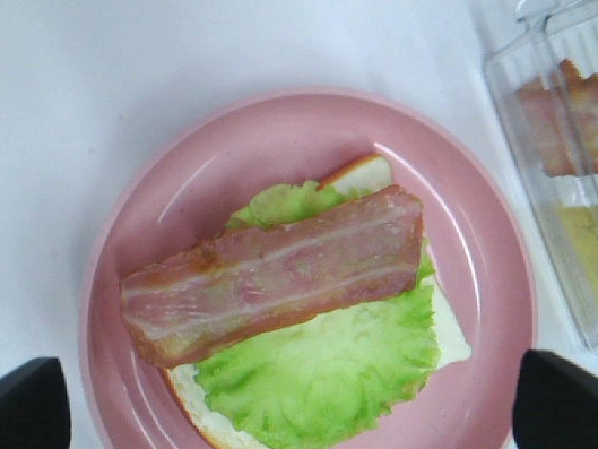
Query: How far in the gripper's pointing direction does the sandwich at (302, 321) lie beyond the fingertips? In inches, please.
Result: Looks like 4.2 in.
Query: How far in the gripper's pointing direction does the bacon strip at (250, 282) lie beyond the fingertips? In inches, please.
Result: Looks like 4.1 in.
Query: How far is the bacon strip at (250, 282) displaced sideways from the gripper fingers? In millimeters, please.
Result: It comes to 15 mm left.
